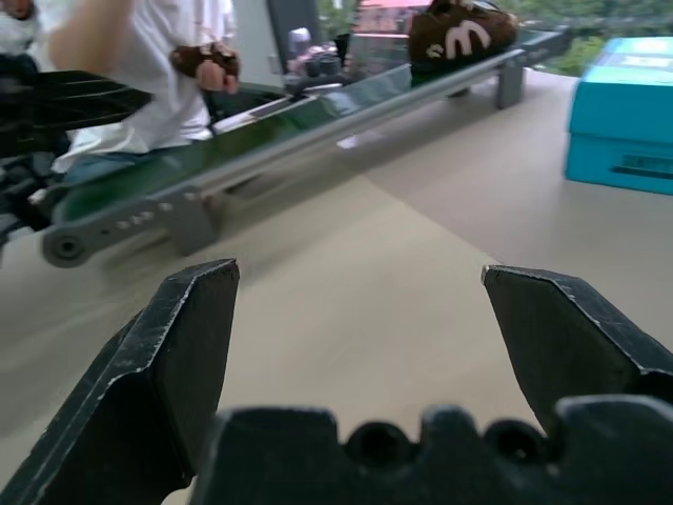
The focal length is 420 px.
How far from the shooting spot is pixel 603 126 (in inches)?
13.72

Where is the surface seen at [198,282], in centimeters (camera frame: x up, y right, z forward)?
(-0.6, -2.4, 7.6)

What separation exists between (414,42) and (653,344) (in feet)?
1.774

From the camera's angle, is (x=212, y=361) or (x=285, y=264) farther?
(x=285, y=264)

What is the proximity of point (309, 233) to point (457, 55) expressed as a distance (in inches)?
12.24

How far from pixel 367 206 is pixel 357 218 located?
0.021 m

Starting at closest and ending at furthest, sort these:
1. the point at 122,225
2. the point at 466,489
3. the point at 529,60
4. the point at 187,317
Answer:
the point at 466,489, the point at 187,317, the point at 122,225, the point at 529,60

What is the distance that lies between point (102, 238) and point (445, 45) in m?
0.442

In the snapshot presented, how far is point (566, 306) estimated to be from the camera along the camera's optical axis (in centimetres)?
7.1

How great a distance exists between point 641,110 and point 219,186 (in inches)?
14.17

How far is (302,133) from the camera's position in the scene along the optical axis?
1.409ft

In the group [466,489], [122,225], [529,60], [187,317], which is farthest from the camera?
[529,60]

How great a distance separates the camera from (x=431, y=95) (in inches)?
19.18

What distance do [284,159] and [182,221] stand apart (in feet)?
0.382

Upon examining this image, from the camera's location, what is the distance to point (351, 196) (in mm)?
440

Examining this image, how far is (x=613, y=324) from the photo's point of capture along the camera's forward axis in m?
0.065

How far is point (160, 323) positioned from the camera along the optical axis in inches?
2.53

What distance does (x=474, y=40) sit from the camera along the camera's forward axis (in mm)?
510

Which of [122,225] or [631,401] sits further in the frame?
[122,225]

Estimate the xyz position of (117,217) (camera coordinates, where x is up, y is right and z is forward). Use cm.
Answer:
(2.9, -18.3, 35.5)

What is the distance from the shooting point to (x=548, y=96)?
0.565 metres

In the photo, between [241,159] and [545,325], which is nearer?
[545,325]

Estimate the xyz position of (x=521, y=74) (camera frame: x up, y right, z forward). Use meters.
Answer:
(0.231, 0.248, 0.542)
